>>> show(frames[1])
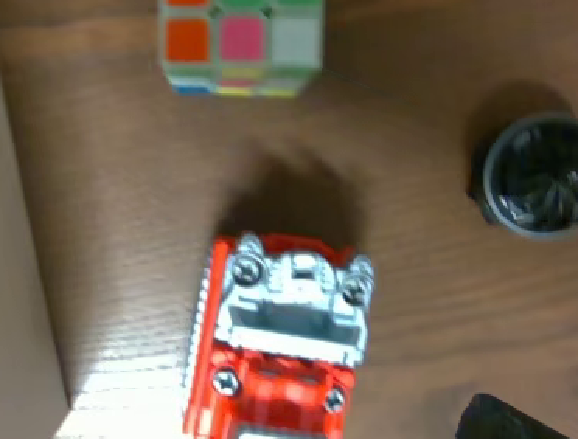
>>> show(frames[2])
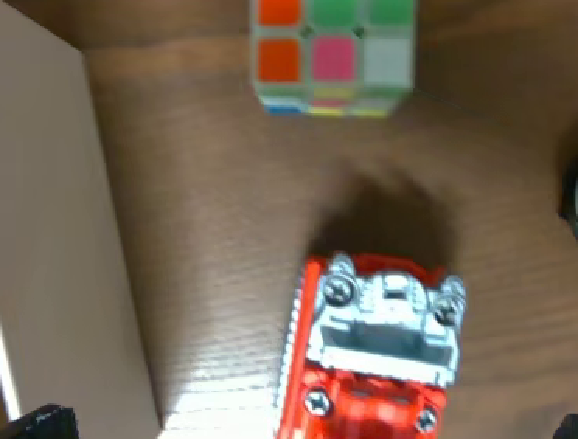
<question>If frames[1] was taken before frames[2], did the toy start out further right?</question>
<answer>no</answer>
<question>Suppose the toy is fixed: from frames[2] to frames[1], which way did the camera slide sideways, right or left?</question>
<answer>right</answer>
